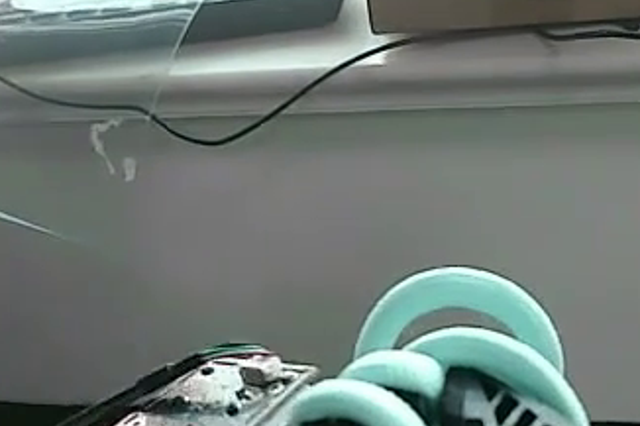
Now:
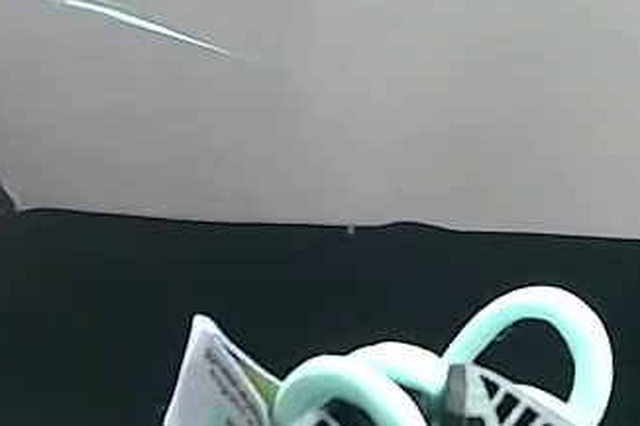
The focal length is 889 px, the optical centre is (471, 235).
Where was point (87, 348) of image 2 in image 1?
out of view
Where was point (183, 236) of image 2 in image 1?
[3, 422]
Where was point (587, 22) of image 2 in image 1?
[425, 214]
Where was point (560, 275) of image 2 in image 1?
out of view
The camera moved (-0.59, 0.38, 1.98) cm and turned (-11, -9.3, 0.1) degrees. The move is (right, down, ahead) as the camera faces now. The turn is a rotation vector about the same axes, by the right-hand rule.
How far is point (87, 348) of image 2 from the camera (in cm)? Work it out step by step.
Same point in image 1: out of view, so can't triangulate
Depth by eye ≈ 57.1 cm
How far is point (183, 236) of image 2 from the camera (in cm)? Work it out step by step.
Same point in image 1: (3, 422)
Lens distortion: small
Corrected for the turn = (3, 422) rotated by (11, 9.3, -0.1) degrees = (182, 242)
Disparity in y = 242 − 236 = 6 px, too small to triangulate
Depth by eye ≈ 61.8 cm
